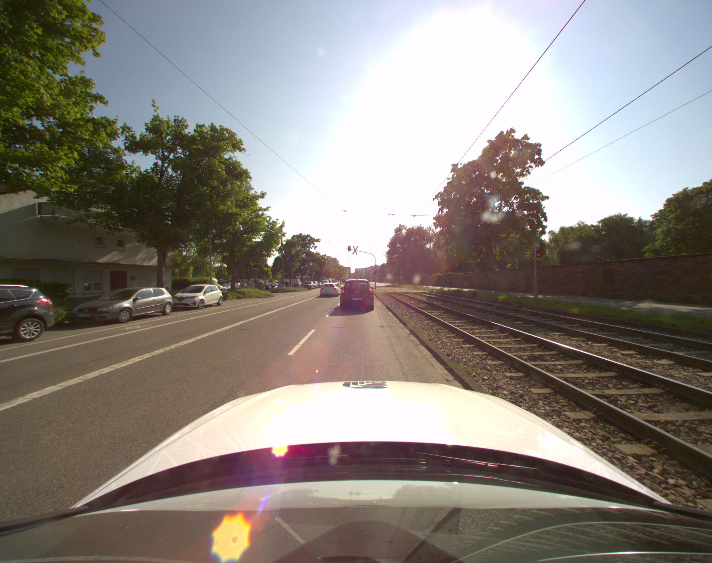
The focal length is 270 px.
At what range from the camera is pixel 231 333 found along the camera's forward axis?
7.83m

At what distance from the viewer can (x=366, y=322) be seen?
9645 millimetres

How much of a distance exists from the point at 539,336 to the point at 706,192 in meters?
61.2

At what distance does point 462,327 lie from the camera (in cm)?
884

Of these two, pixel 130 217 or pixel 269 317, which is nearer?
pixel 269 317

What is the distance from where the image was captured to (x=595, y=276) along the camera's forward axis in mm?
16127

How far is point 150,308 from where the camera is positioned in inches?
509

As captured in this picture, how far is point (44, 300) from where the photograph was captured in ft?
28.0

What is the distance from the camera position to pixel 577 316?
10.1 meters

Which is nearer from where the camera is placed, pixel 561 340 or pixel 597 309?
pixel 561 340

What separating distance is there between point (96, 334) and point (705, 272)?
75.4 feet

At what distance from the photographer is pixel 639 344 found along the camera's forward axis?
557 cm

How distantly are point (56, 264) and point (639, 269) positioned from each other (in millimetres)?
35273

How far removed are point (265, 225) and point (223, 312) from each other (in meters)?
15.7

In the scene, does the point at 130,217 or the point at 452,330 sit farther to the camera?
the point at 130,217

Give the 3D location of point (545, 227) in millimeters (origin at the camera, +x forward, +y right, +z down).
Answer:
(28472, 19717, -5513)

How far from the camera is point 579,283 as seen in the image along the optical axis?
17258 mm

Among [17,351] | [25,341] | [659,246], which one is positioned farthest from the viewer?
[659,246]

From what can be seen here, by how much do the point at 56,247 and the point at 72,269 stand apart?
1.68 metres

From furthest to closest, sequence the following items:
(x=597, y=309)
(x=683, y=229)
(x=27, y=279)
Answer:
(x=683, y=229) → (x=27, y=279) → (x=597, y=309)

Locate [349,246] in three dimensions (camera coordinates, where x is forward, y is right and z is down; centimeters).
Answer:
(3693, -160, -460)

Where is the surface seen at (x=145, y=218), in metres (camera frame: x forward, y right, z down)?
(16.36, -13.25, -3.74)

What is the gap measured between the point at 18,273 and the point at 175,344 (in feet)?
64.0
